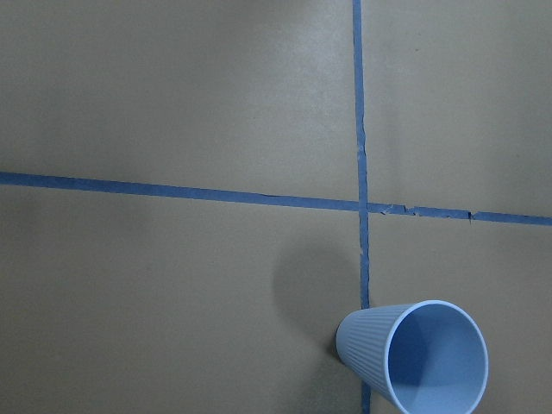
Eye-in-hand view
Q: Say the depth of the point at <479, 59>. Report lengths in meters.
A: approximately 0.474 meters
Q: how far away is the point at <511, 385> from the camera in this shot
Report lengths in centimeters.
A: approximately 41.0 centimeters
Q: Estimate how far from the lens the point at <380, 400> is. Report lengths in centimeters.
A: approximately 36.9 centimeters
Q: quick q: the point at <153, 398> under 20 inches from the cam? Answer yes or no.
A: yes
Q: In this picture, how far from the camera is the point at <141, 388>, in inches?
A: approximately 12.5 inches
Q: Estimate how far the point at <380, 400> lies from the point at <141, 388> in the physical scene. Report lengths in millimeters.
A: approximately 212 millimeters
